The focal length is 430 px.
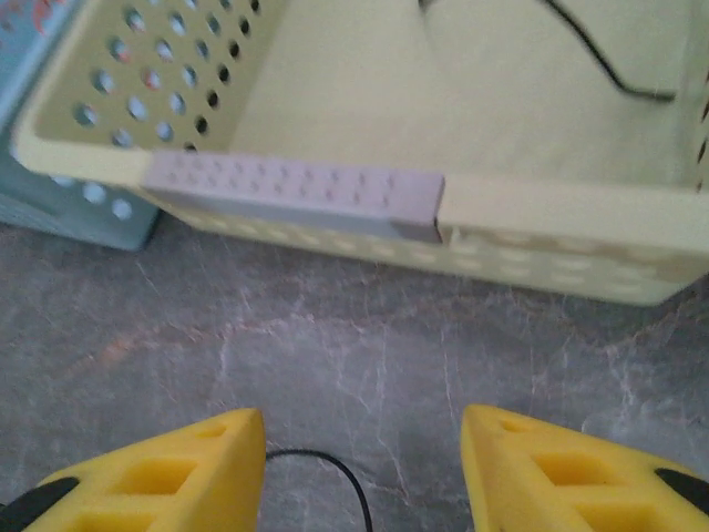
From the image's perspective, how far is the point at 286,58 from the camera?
0.227m

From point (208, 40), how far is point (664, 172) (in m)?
0.195

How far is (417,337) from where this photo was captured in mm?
158

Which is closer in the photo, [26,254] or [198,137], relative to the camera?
[198,137]

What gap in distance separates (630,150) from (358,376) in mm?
127

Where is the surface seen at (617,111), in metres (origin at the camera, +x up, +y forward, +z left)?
(0.056, 0.159, -0.096)

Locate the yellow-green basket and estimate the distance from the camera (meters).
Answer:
(554, 211), 0.075 meters

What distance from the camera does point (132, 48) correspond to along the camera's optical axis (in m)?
0.167

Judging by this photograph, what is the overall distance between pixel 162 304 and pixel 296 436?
92 millimetres

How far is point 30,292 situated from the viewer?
0.771 feet

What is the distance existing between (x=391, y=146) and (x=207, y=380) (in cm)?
12.6

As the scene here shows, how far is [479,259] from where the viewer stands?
0.427ft

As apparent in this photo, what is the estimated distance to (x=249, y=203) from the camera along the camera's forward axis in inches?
3.88

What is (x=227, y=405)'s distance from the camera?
0.174m

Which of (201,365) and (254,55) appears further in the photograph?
(254,55)

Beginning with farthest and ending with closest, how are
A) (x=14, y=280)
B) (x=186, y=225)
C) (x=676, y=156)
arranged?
(x=14, y=280) > (x=186, y=225) > (x=676, y=156)

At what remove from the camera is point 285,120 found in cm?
21.2

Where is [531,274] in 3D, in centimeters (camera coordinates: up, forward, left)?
(-0.4, 13.1, -5.2)
